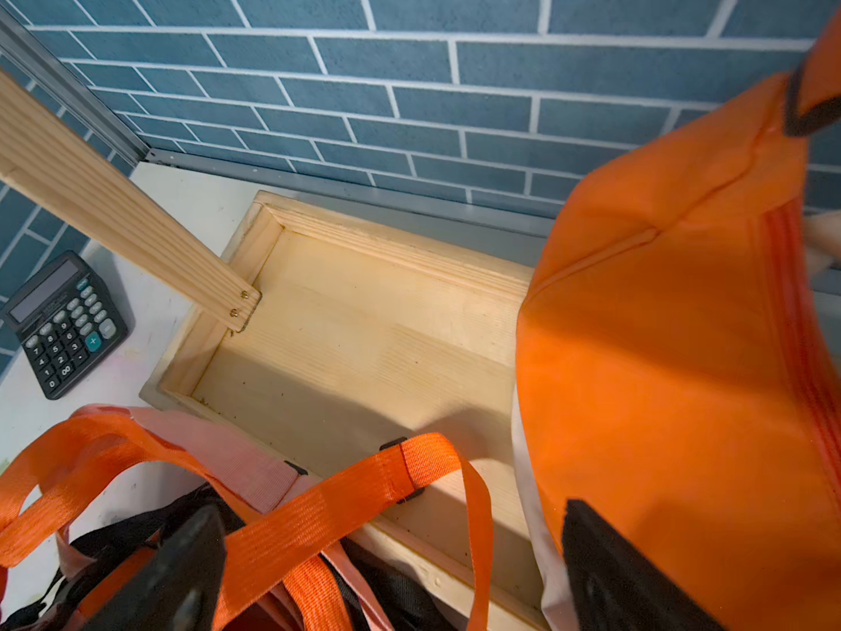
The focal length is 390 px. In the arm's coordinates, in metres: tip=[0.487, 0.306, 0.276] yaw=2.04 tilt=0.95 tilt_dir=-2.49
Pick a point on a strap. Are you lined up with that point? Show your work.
Strap: pixel (337, 508)
Going straight down, the gripper lands at: (461, 511)
Error right in the image ~ -0.080 m
Error up in the image ~ 0.001 m
Image right, in the arm's axes = (cos(yaw), sin(yaw)) = (cos(2.04), sin(2.04)) = (-0.452, 0.892)
Image up, in the arm's axes = (-sin(yaw), cos(yaw)) = (-0.892, -0.452)
Move = error right * image right + error up * image up = -0.080 * (-0.452, 0.892) + 0.001 * (-0.892, -0.452) = (0.035, -0.072) m
New position = tip + move = (0.487, 0.306) + (0.035, -0.072) = (0.522, 0.234) m
Distance to move = sqrt(0.035**2 + (-0.072)**2) = 0.080 m
Lined up (within 0.02 m)? 0.080 >= 0.02, so no
